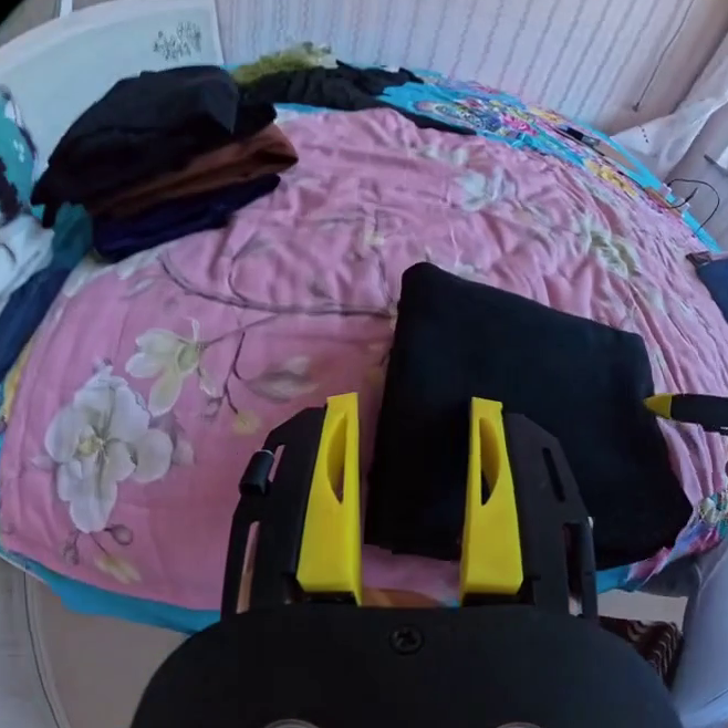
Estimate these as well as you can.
Prompt: The spot at column 440, row 199 — depth? (in mm) No need to be exact.
Response: 392 mm or so.

Prompt: What depth does the camera see the spot at column 642, row 153 at? (in mm) No need to be exact.
Response: Depth: 1124 mm.

Prompt: How much farther than the spot at column 287, row 405 is the spot at column 253, row 267 from the camera? (in mm) No need to be exact.
Response: 68 mm farther.

Prompt: quick check: the spot at column 160, row 519 or the spot at column 383, row 259 closer to cam?
Response: The spot at column 160, row 519 is the nearer one.

Prompt: For this image, determine the depth of the spot at column 235, row 461. (in mm) No need to be exact.
Response: The spot at column 235, row 461 sits about 198 mm away.

Prompt: what's the real distance the spot at column 253, row 267 to the spot at column 287, row 405
(in mm) No need to be exact.
Response: 149 mm

